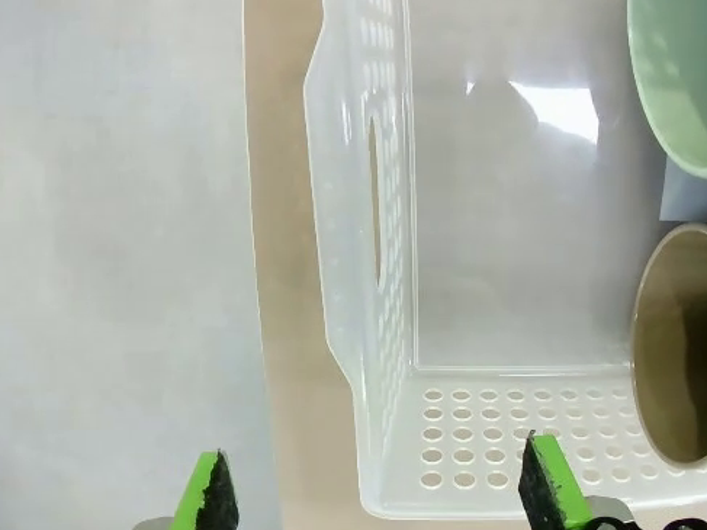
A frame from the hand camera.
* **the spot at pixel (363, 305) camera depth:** 15 centimeters.
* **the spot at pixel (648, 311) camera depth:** 19 centimeters.
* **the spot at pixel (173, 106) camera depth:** 106 centimeters.
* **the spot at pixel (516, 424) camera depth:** 20 centimeters.
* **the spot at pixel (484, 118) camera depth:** 19 centimeters.
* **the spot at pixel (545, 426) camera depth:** 20 centimeters.
